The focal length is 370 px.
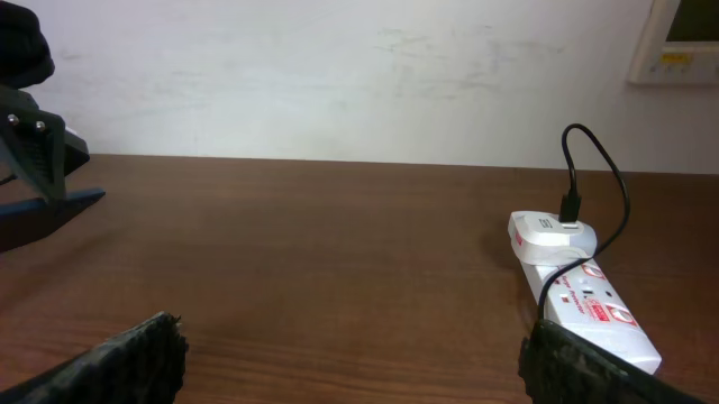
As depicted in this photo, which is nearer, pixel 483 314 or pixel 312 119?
pixel 483 314

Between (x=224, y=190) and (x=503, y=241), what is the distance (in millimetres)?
392

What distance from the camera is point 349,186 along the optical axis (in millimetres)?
544

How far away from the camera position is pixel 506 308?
0.33 m

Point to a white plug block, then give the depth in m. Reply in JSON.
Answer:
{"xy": [545, 231], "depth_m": 0.338}

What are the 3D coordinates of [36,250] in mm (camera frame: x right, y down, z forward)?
(-369, 58, 416)

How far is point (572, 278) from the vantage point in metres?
0.32

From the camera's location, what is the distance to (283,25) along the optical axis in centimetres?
53.7

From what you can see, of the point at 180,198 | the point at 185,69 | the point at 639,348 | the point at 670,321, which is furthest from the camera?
the point at 185,69

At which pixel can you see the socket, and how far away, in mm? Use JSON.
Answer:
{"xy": [584, 303], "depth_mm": 299}

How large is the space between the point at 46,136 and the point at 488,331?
0.39 m

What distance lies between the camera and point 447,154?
60.1 centimetres

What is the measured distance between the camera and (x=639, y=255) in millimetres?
394

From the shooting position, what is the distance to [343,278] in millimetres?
369

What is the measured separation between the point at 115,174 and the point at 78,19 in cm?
24.7

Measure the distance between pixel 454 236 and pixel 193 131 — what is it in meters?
0.48

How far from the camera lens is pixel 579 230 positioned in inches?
13.26

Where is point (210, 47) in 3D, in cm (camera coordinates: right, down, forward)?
(-22.7, -23.9, 56.5)

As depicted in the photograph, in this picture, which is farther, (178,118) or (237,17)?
(178,118)
